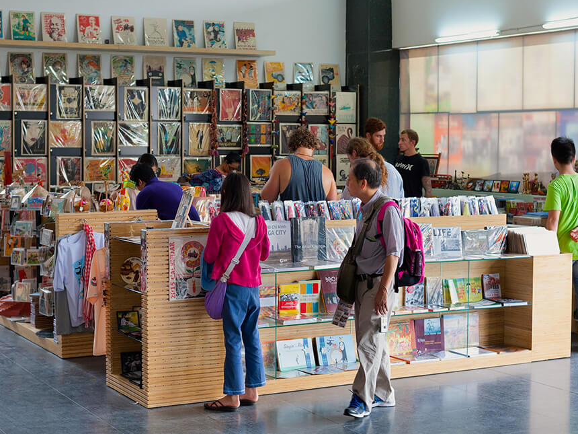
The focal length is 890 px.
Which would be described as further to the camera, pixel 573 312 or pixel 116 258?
pixel 573 312

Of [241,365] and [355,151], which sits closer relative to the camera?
[241,365]

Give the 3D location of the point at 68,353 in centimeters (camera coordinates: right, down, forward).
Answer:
(-172, 107, 698)

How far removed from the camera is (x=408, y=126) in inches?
503

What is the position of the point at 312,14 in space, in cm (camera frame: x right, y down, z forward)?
(34, -295, 1293)

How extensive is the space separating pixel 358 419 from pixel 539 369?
76.0 inches

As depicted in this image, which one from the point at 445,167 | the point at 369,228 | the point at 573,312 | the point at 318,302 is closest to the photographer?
the point at 369,228

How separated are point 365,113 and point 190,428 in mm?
8170

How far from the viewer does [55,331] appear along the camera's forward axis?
22.8ft

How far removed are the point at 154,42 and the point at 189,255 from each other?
667cm

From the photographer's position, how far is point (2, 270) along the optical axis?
29.0ft

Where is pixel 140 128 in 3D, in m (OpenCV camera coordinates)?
(-1.86, -1.11, 11.16)

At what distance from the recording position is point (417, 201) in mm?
6809

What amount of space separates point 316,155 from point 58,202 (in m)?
5.51

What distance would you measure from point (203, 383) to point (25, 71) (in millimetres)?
6603

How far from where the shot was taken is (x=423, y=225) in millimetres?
6472

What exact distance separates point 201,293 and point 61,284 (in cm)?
168

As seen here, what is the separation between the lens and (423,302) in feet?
21.9

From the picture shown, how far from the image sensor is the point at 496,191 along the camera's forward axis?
36.1ft

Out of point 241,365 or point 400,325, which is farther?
point 400,325

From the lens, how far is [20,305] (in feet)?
27.0

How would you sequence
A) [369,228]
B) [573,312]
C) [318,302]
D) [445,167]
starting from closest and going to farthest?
[369,228]
[318,302]
[573,312]
[445,167]

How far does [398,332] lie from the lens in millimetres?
6572
